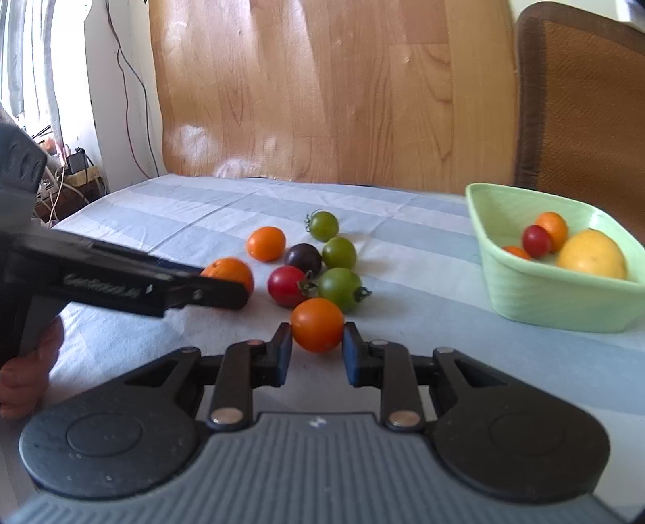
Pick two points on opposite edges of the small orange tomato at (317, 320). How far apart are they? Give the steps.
Real span ≈ 2.7 cm
Opposite edges: (317, 298), (317, 353)
Apparent span = 353 - 298 = 55 px
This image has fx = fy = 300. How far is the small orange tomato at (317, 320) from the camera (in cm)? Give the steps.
Depth = focal length × real span / apparent span = 300 × 2.7 / 55 = 14.7 cm
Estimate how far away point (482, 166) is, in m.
0.36
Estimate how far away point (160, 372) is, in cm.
7.4
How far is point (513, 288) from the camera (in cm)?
15.2
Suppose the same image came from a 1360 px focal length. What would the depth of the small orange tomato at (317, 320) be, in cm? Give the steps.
Depth = focal length × real span / apparent span = 1360 × 2.7 / 55 = 66.8 cm
